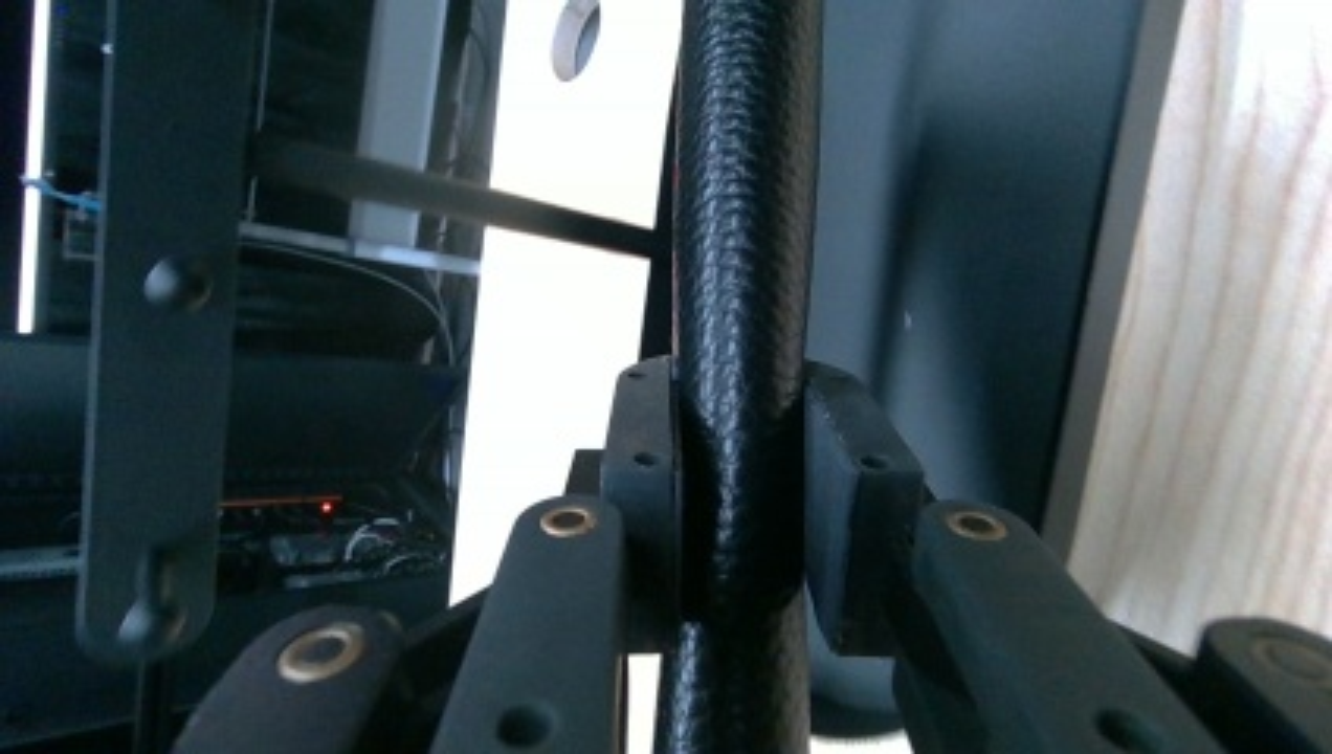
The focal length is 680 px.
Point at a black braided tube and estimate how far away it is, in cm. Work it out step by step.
Position in the image: (733, 708)
Endpoints: (681, 375), (803, 377)
Apparent span = √((803 - 681)² + (377 - 375)²) = 122 px
Real span ≈ 1.7 cm
Depth = focal length · real span / apparent span = 680 · 1.7 / 122 = 9.5 cm
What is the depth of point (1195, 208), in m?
0.163
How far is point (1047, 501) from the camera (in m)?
0.185
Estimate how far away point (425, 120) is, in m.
1.425
